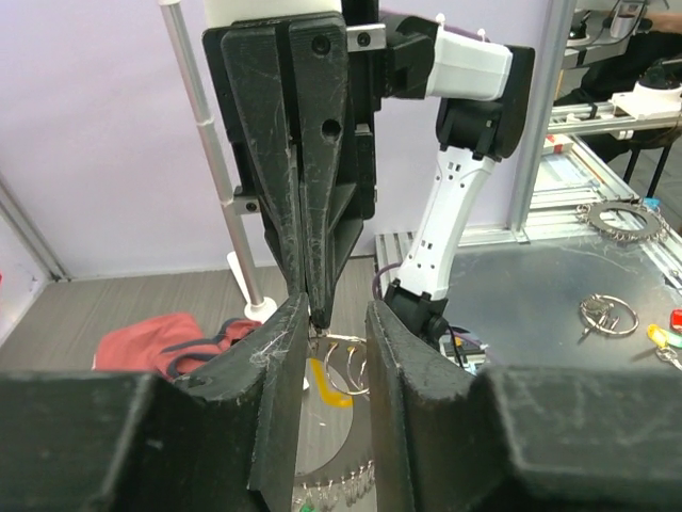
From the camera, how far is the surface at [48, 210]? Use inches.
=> 33.0 inches
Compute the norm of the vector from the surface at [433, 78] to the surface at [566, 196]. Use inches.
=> 28.3 inches
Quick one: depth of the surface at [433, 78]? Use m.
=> 0.363 metres
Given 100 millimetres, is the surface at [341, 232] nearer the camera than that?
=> no
